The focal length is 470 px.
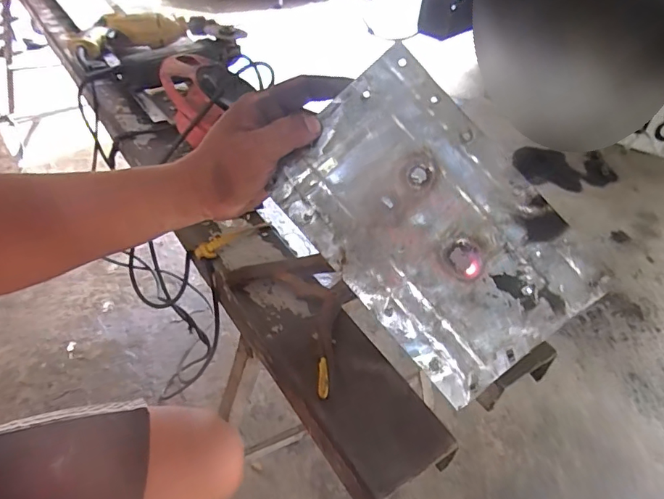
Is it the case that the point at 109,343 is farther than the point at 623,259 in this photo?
No

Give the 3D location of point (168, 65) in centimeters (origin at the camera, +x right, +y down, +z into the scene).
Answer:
(-23.1, -26.0, 66.4)

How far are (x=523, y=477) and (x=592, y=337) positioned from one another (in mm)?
448

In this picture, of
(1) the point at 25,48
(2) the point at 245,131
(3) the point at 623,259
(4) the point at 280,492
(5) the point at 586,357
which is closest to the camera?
(2) the point at 245,131

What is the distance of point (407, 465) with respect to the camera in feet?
1.317

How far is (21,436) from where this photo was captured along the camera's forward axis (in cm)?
49.6

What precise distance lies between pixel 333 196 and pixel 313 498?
682 millimetres

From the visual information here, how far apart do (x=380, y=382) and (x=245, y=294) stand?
0.178 meters

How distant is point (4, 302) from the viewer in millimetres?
1057

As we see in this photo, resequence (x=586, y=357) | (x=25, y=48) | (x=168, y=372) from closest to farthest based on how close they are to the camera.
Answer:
(x=168, y=372) < (x=586, y=357) < (x=25, y=48)

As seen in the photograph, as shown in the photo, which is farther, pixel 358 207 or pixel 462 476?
pixel 462 476

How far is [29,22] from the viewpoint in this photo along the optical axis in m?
1.906

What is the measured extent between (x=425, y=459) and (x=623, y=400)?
85.8 centimetres

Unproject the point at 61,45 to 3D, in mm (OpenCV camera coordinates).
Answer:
(-520, -393, 905)

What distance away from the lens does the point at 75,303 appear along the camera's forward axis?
3.581ft

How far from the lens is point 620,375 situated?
3.610 ft

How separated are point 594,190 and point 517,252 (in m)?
1.542

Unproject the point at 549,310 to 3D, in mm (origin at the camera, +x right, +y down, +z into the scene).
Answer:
(171, 48, 370)

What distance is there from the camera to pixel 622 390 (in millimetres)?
1062

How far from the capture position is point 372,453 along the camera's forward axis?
0.409 meters

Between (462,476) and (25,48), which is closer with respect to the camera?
(462,476)

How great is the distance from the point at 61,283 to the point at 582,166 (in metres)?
1.763

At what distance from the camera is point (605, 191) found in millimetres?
1674
